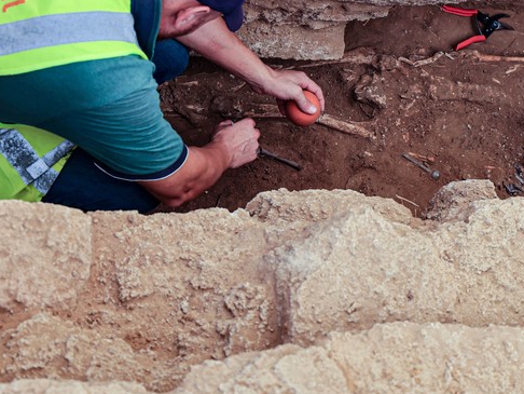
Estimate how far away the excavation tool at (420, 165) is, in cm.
391.6
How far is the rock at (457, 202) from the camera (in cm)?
269.1
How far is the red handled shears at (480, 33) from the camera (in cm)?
418.0
